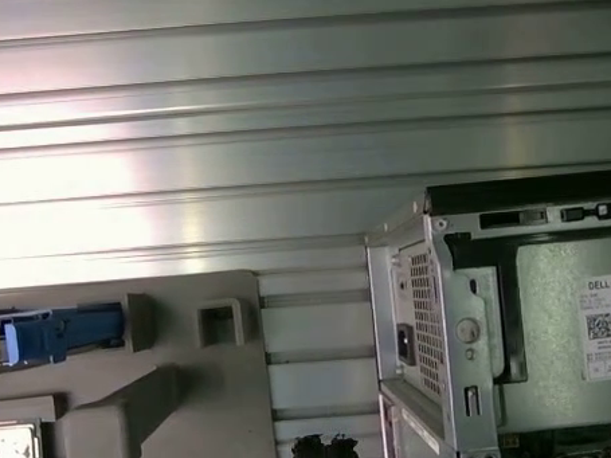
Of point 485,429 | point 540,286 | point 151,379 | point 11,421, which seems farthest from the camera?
point 11,421

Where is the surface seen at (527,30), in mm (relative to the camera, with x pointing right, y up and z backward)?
(159, 142, -397)

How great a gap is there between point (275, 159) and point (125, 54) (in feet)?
0.435

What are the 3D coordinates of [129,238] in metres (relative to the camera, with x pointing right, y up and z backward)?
(-0.124, -0.007, -0.371)

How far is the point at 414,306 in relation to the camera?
305 millimetres

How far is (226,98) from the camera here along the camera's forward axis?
38.5 cm

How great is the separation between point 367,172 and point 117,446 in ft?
0.802

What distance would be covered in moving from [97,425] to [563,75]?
37.8cm

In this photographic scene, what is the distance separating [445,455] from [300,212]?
8.10 inches

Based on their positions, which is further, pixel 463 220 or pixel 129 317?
pixel 129 317

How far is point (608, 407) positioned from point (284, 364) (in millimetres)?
205

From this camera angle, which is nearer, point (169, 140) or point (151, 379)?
point (151, 379)

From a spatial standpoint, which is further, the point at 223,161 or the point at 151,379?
the point at 223,161

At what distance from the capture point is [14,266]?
367 mm

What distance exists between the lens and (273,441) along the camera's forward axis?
0.353 m

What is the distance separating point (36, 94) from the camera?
15.04 inches

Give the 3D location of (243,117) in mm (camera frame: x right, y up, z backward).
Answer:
(-44, 79, -384)

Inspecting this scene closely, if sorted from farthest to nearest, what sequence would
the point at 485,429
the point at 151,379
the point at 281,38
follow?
1. the point at 281,38
2. the point at 151,379
3. the point at 485,429

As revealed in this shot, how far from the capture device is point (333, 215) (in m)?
0.377

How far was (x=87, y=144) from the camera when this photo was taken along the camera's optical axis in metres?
0.379

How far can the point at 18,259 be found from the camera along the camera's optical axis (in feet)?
1.206

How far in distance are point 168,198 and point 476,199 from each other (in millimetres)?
232

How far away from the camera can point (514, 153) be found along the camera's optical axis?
38.6 centimetres
